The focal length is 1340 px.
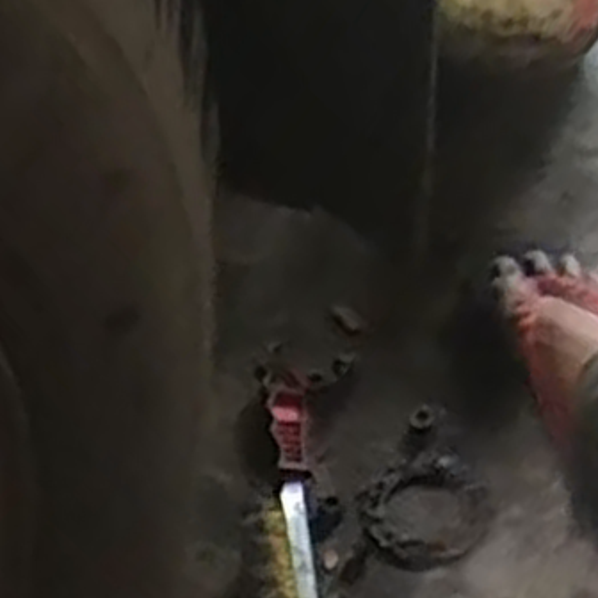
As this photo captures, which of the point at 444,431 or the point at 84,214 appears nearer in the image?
the point at 84,214

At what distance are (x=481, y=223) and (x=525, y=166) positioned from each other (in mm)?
56

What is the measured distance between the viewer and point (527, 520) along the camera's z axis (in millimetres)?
879

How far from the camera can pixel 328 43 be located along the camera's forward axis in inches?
25.01

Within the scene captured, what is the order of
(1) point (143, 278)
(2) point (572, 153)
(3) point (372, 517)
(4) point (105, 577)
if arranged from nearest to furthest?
(1) point (143, 278)
(4) point (105, 577)
(3) point (372, 517)
(2) point (572, 153)

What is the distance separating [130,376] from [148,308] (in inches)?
1.27

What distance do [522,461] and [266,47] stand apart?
1.254ft

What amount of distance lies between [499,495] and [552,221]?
0.243 m

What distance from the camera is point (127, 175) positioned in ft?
1.509

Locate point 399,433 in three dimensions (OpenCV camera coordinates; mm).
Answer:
(70, 94, 941)

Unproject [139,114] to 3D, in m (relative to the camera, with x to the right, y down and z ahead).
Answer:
(-0.054, -0.062, 0.454)

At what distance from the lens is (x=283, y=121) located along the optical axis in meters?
0.677

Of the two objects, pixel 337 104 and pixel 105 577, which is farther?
pixel 337 104

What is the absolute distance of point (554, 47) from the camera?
3.506ft

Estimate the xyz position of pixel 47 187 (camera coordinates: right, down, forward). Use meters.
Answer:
(-0.081, -0.036, 0.428)

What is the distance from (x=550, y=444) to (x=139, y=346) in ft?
1.421

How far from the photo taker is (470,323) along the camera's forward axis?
94.9cm

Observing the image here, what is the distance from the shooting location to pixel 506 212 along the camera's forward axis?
108.5 cm

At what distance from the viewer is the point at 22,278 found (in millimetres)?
453

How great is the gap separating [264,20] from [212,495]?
0.365 meters

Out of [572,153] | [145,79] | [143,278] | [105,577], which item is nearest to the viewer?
[145,79]

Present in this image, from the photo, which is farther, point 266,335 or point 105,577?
point 266,335

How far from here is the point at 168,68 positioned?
482 mm
